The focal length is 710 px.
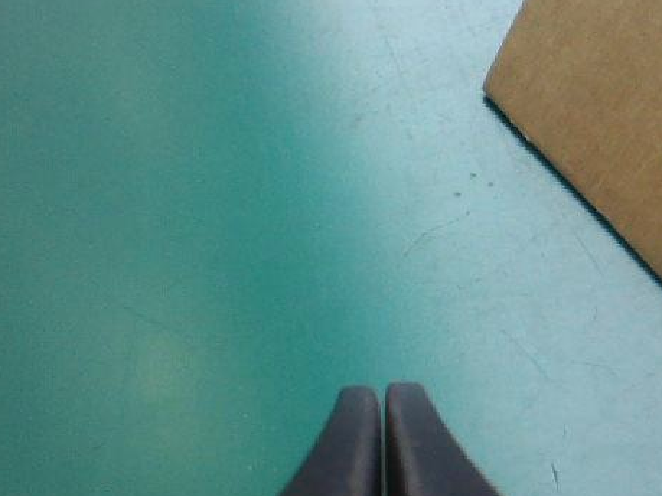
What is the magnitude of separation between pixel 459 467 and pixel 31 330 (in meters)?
0.33

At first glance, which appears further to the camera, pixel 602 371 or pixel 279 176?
pixel 279 176

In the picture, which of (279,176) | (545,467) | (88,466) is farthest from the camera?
(279,176)

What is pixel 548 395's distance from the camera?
0.28 meters

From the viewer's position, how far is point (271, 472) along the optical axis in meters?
0.29

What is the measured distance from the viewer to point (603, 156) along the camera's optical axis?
0.31m

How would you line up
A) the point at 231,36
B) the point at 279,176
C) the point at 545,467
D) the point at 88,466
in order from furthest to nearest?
the point at 231,36 → the point at 279,176 → the point at 88,466 → the point at 545,467

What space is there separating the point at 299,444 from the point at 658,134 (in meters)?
0.19

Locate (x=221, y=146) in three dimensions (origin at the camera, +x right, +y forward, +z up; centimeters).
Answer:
(-6.2, 41.0, 5.8)

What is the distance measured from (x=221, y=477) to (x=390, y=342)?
9.0 cm

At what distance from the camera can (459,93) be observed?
388 millimetres

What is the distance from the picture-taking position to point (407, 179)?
1.188 ft

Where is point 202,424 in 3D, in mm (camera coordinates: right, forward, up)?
(-55, 314, -77)

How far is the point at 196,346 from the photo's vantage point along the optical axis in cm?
33.8

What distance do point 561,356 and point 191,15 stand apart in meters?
0.34

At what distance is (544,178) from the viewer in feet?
1.12

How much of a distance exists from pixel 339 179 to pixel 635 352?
16.9 cm

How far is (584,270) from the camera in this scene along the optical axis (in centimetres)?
30.7

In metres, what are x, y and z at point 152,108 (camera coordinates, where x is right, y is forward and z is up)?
(-0.109, 0.444, 0.085)

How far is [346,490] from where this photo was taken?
0.275ft

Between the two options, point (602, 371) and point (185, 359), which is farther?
point (185, 359)

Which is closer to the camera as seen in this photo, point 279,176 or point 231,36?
point 279,176

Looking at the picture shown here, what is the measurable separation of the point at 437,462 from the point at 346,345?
9.00 inches
